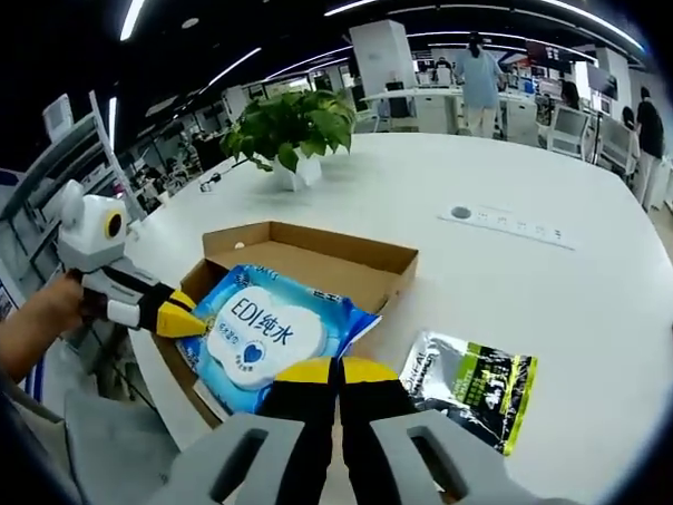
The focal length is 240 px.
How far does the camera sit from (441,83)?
3.62 metres

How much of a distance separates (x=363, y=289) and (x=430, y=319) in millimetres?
95

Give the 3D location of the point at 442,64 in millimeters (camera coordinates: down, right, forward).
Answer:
(-4011, 2260, 3402)

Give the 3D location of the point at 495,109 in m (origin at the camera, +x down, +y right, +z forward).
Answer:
(-1.516, 1.682, 1.720)

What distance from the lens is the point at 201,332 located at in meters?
0.18

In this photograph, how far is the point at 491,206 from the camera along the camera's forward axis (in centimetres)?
40.0

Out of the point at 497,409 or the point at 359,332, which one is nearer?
the point at 359,332

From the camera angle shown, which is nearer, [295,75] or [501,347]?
[501,347]

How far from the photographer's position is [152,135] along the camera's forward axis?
13.655 ft

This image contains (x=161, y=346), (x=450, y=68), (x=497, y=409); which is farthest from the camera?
(x=450, y=68)

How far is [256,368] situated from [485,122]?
283.6cm

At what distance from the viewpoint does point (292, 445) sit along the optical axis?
0.151 ft

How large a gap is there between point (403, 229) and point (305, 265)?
19.3 cm

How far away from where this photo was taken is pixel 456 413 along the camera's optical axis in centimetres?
17.4

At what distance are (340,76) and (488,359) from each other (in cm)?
648.7

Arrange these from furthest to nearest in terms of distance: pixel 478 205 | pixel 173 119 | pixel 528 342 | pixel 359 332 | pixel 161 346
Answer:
pixel 173 119
pixel 478 205
pixel 161 346
pixel 528 342
pixel 359 332

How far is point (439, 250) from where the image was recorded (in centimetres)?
35.4

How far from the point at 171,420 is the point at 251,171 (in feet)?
3.40

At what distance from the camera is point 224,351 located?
0.488 ft

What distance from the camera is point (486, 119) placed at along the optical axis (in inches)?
72.88

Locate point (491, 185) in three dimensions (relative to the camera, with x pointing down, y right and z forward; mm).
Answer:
(-160, 370, 455)

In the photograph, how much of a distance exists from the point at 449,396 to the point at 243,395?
0.20 m
